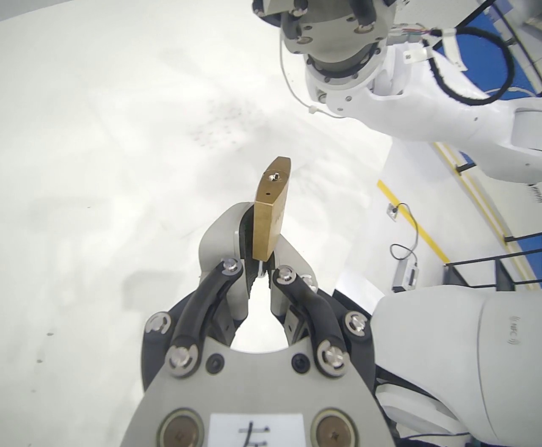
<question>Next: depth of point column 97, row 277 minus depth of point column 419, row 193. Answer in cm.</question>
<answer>approximately -173.4 centimeters</answer>
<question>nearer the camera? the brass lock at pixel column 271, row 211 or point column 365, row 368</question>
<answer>point column 365, row 368</answer>
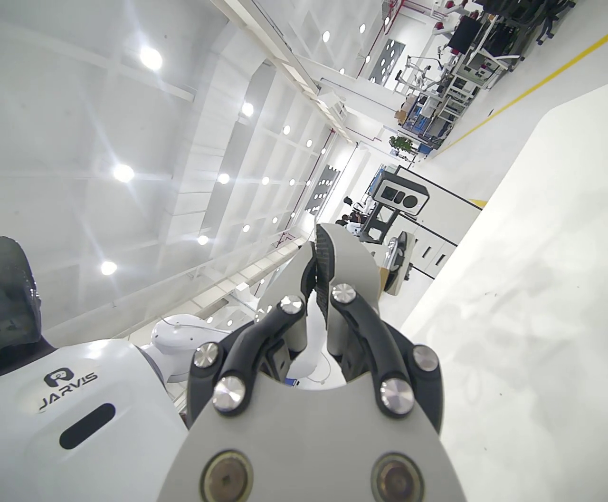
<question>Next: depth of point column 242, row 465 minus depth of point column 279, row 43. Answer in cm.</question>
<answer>approximately -352.8 centimeters</answer>
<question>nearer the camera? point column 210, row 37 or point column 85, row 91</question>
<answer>point column 85, row 91</answer>
